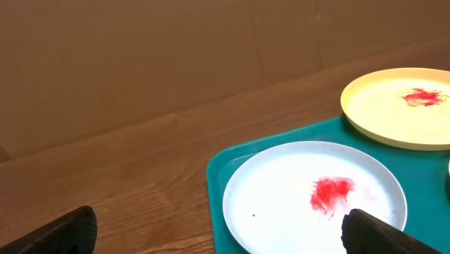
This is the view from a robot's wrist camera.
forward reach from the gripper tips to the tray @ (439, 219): 0.108 m
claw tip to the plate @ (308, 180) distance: 0.251 m
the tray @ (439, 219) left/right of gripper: right
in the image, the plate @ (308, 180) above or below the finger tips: above
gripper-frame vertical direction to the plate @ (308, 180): down
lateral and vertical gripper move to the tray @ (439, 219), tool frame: right by 0.207 m; down by 0.109 m
